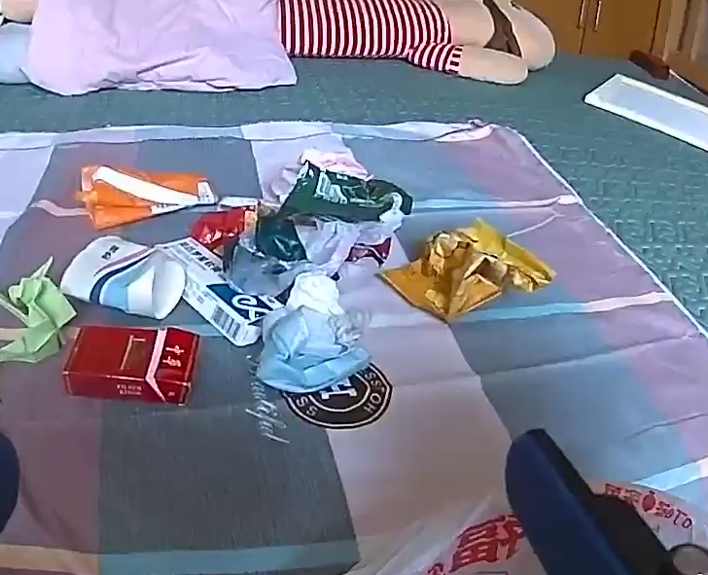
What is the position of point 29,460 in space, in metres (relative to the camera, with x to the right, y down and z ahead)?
(-0.205, 0.115, 0.333)

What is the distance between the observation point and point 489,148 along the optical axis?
2.746 feet

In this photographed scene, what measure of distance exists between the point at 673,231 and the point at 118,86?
35.30 inches

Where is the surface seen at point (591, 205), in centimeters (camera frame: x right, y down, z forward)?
(32.1, -10.5, 75.2)

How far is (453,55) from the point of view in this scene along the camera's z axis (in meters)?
1.193

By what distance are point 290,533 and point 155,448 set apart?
0.106 metres

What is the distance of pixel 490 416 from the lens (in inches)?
16.86

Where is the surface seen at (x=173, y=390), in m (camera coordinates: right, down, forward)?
(-0.122, 0.071, 0.391)

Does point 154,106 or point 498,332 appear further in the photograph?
point 154,106

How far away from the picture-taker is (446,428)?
414mm

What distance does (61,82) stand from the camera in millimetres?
886

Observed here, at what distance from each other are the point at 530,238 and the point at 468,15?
0.788 m

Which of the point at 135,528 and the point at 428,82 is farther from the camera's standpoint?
the point at 428,82

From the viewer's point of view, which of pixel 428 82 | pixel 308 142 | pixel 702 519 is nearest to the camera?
pixel 702 519

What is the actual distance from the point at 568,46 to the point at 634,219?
115.9cm

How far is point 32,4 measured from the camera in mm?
951

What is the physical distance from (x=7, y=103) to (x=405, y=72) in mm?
773

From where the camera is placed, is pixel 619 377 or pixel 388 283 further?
pixel 388 283

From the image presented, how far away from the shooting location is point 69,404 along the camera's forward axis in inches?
14.88

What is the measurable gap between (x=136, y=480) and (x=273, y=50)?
0.880m

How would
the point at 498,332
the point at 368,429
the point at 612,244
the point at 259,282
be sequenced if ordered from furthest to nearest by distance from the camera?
1. the point at 612,244
2. the point at 498,332
3. the point at 259,282
4. the point at 368,429

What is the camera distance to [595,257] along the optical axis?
2.080 ft

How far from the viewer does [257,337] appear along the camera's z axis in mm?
460
